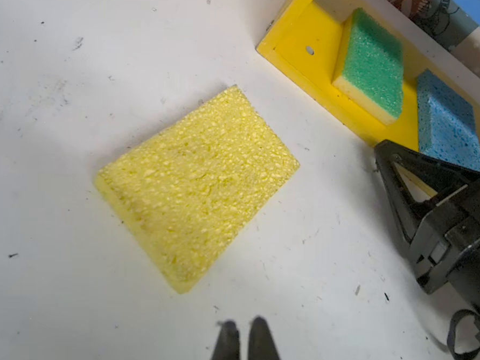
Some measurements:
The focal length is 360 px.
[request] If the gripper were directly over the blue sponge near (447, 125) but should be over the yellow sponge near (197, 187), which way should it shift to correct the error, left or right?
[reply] left
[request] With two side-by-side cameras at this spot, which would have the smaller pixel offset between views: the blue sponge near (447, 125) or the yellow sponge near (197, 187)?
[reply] the blue sponge
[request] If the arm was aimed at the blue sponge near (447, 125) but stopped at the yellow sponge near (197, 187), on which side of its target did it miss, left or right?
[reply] left
